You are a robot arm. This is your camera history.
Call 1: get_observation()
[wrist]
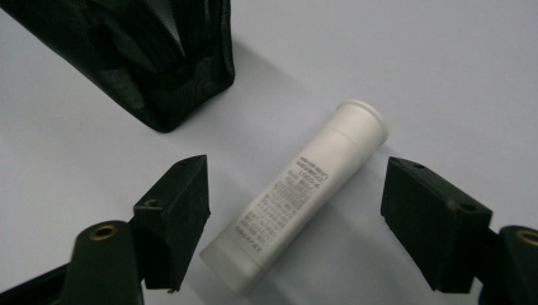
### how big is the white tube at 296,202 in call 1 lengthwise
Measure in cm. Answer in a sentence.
I'd say 8.8 cm.

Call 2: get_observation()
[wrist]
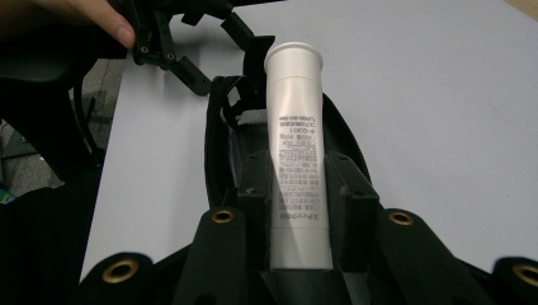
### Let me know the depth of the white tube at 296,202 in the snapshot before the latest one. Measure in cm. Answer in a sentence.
I'd estimate 10.0 cm.

